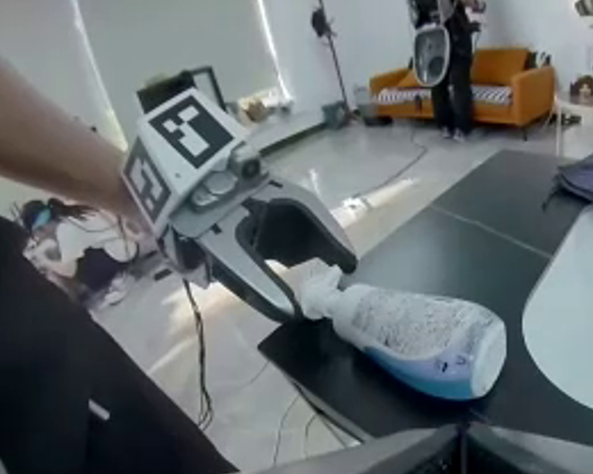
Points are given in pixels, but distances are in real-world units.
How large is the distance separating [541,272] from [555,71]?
298.9 centimetres

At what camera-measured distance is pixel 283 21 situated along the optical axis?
3581mm

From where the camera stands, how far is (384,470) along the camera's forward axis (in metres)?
0.07

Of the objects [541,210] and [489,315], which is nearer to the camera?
[489,315]

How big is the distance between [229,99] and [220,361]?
2.85m

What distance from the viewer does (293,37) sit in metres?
3.66

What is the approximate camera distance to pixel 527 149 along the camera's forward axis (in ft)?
6.71

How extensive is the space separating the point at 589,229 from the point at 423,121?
3.37m

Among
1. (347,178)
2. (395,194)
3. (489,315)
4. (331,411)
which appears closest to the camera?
(489,315)

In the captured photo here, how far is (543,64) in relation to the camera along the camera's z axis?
2.16 m

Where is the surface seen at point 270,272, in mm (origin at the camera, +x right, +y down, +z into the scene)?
(-20, 27, 280)

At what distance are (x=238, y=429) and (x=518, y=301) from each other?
117.4 centimetres

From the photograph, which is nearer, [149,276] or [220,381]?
[220,381]

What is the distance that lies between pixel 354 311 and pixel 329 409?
73 millimetres

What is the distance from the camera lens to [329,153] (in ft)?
10.81

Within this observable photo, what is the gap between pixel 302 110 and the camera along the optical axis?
3960 mm

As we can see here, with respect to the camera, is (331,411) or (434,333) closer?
(434,333)

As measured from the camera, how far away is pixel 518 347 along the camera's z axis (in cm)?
20.0

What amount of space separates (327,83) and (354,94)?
1.346ft

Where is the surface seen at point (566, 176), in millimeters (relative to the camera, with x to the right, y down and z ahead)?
(316, -82, 326)

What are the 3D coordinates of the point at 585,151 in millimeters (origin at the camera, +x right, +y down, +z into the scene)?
(1680, -581, 1561)

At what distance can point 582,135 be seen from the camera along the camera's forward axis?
171.4cm

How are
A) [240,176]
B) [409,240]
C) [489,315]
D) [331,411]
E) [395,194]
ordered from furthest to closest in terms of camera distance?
[395,194] > [409,240] > [240,176] > [331,411] > [489,315]
